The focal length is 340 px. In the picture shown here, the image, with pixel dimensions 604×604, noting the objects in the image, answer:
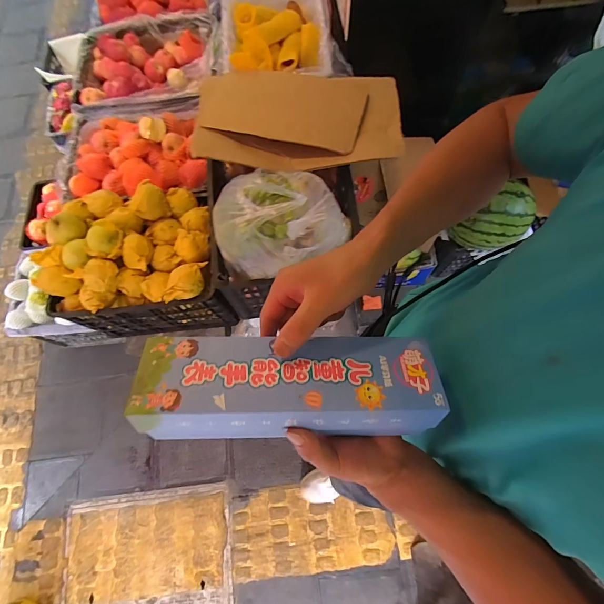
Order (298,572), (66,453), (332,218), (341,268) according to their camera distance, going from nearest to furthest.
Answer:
(341,268) → (332,218) → (298,572) → (66,453)

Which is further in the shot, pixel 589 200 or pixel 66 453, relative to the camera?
pixel 66 453

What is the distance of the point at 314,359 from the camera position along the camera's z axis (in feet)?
0.99

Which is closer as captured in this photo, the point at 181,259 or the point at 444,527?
the point at 444,527

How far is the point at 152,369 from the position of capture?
0.941 ft

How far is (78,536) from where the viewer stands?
4.366ft

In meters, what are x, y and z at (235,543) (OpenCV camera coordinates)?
(-0.248, 0.908, 1.295)

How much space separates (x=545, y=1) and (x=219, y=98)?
116.3 cm

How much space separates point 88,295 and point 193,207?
372 millimetres

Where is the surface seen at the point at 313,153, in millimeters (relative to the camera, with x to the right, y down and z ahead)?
(27, -353, 818)

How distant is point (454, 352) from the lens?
12.69 inches

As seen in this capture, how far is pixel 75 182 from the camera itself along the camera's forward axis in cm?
110.4

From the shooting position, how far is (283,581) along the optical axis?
4.135ft

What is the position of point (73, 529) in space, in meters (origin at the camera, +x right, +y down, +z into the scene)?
(-0.883, 0.881, 1.333)

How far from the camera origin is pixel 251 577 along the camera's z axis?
1.25 metres

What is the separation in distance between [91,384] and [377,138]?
150.4cm

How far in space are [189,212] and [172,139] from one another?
0.30 meters

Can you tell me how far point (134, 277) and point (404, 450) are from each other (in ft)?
2.69

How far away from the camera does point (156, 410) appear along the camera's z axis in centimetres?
26.4

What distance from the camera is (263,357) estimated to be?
0.30 metres

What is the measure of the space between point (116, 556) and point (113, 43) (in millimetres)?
1921

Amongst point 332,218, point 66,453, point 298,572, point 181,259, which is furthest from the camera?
point 66,453

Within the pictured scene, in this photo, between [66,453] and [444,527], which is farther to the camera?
[66,453]
